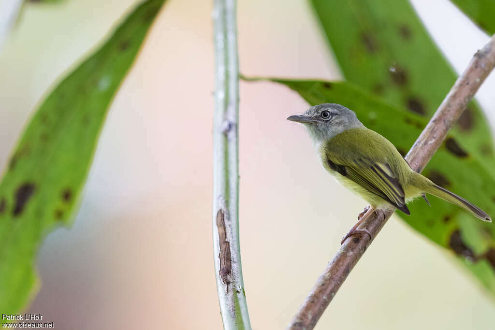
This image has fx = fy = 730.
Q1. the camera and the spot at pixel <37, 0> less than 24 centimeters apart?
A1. Nope

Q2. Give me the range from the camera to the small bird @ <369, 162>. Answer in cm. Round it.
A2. 36 centimeters

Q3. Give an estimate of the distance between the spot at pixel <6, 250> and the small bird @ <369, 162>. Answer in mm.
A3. 196 millimeters

